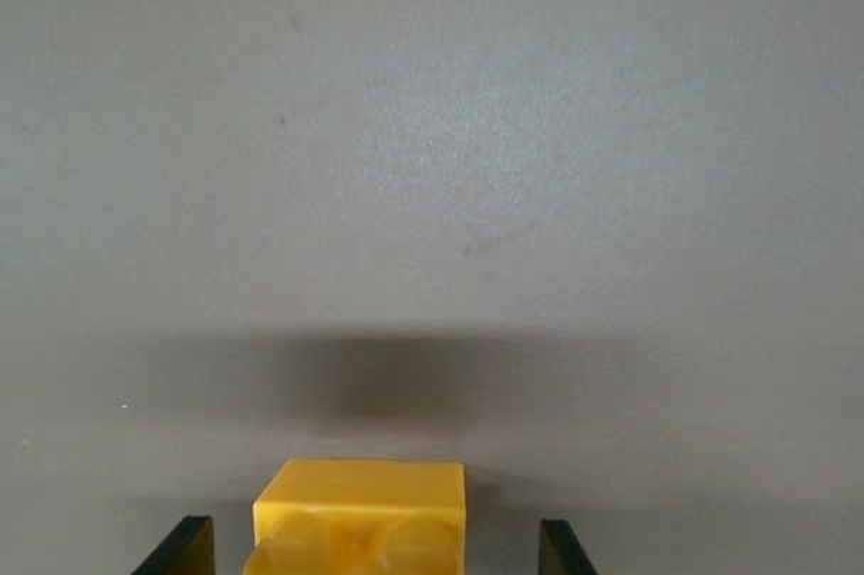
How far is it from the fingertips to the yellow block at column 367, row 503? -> Approx. 10 millimetres
